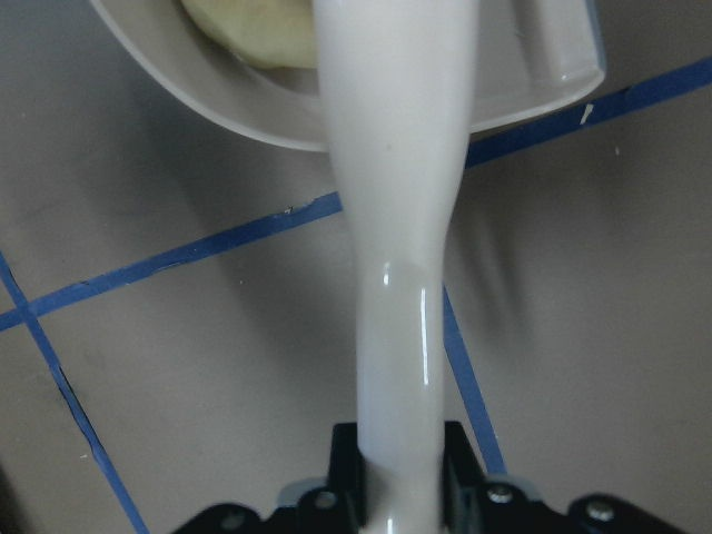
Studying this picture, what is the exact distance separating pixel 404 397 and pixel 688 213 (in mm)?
162

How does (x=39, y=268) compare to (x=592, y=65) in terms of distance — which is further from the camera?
(x=39, y=268)

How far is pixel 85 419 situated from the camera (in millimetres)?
322

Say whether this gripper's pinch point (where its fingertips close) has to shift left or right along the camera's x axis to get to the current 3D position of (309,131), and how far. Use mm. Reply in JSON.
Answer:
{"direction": "left", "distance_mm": 30}

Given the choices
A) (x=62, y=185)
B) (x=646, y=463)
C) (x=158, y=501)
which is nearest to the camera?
(x=646, y=463)

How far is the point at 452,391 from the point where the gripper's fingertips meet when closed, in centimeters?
10.7

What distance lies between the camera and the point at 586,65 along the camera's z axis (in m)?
0.20

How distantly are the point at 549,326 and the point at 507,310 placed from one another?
2.0cm

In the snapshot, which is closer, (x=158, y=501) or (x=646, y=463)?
(x=646, y=463)

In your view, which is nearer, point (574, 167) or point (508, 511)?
point (508, 511)

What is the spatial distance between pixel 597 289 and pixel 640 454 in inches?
3.48

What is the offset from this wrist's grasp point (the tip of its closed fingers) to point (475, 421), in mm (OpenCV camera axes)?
(48, 20, 103)

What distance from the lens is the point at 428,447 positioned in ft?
0.43

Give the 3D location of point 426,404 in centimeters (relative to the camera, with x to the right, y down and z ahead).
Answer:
(1.7, 3.4, 12.8)

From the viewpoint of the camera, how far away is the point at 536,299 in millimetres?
238

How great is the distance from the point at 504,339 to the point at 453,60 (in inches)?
6.41

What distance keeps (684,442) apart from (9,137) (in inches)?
14.70

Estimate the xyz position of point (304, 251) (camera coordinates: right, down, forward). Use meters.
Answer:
(-0.026, -0.008, 0.256)

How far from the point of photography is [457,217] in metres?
0.23

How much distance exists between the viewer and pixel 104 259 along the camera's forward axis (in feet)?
0.93

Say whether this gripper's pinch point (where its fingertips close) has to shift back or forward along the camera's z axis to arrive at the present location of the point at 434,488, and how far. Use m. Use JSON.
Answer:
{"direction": "back", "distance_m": 0.027}

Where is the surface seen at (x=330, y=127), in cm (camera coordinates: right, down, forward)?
(-0.6, -3.4, 12.5)

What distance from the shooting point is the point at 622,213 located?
219 mm

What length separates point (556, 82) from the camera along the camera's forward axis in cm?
20.3

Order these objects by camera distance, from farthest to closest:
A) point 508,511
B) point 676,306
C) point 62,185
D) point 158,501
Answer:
point 158,501 > point 62,185 > point 676,306 > point 508,511

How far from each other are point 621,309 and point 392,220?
0.16m

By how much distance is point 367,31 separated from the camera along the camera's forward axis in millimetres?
112
